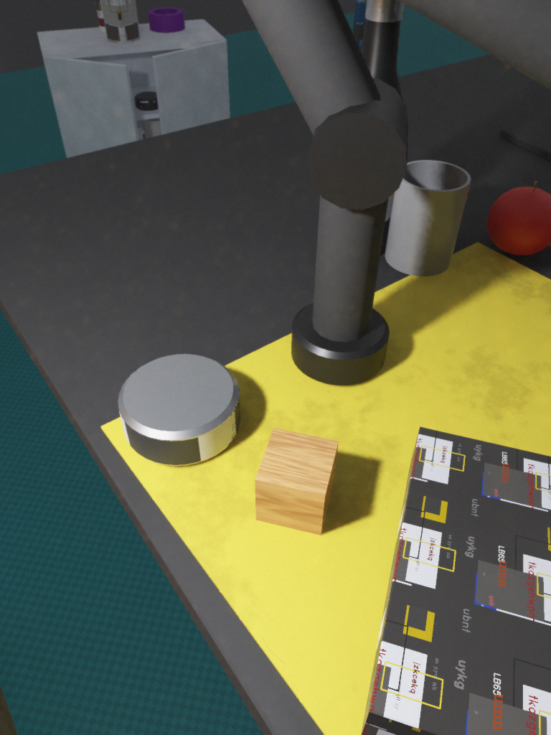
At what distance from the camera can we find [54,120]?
3.44 metres

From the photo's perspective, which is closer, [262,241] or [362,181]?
[362,181]

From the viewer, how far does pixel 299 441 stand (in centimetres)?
37.1

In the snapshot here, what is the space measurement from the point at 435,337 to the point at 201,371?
0.699ft

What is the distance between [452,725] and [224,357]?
31.4 centimetres

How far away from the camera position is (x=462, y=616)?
0.961ft

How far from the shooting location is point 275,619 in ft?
1.08

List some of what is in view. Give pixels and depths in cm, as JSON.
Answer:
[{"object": "mug", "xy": [427, 217], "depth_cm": 54.2}, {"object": "can", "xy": [180, 409], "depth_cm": 40.1}]

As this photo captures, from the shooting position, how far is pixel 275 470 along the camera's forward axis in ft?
1.16

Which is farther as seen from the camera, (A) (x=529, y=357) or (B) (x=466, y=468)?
(A) (x=529, y=357)

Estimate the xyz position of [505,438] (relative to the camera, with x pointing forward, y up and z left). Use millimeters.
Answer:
(430, -52, -168)

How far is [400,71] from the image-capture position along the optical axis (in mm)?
4166

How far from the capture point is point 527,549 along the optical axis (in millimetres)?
320

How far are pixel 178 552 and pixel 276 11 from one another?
312mm

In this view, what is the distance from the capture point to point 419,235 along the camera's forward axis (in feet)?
1.82

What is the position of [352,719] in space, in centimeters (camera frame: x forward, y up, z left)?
(29.4, -17.5, -3.8)

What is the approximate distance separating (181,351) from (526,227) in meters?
0.35

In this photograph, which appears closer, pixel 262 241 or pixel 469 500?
pixel 469 500
